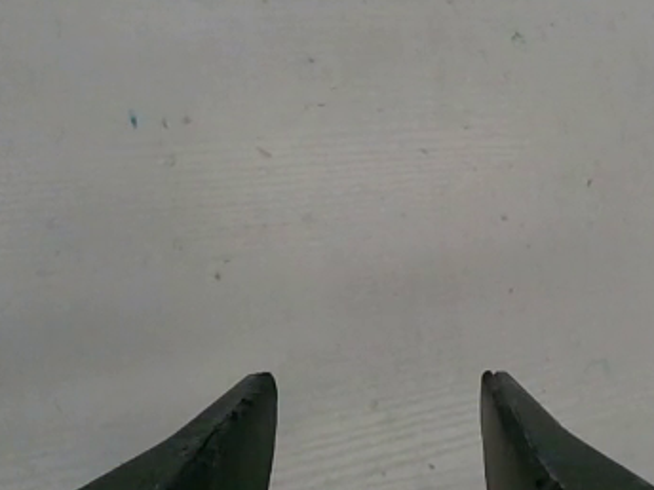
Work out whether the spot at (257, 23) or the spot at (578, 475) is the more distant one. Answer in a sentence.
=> Seen from the camera, of the spot at (257, 23) and the spot at (578, 475) the further one is the spot at (257, 23).
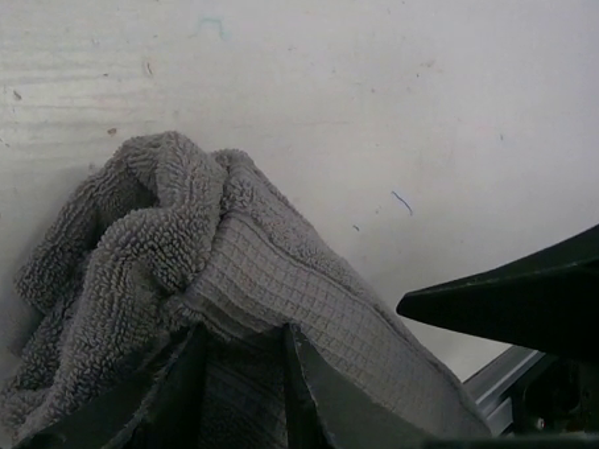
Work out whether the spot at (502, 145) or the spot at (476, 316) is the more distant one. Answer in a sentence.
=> Seen from the camera, of the spot at (502, 145) and the spot at (476, 316) the further one is the spot at (502, 145).
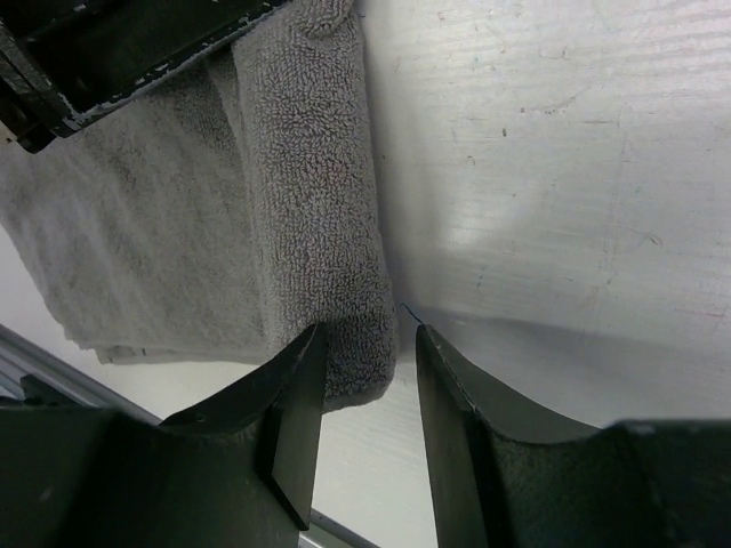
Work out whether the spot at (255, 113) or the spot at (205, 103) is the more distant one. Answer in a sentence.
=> Seen from the camera, of the spot at (255, 113) and the spot at (205, 103) the further one is the spot at (205, 103).
